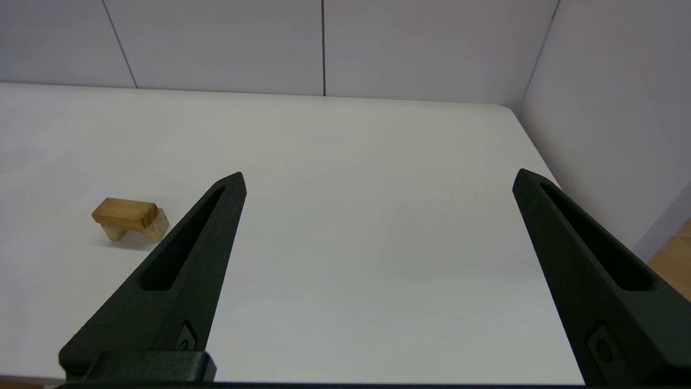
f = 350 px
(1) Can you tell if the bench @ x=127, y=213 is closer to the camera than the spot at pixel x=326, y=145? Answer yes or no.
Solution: Yes
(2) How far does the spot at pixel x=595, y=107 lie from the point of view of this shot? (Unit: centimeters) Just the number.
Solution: 47.1
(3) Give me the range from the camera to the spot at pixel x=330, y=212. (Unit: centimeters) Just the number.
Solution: 43.9
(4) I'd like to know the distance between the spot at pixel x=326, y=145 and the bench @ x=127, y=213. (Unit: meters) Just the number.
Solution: 0.298
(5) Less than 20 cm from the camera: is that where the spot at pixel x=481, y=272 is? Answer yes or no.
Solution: No
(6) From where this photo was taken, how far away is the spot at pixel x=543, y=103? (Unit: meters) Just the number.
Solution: 0.610
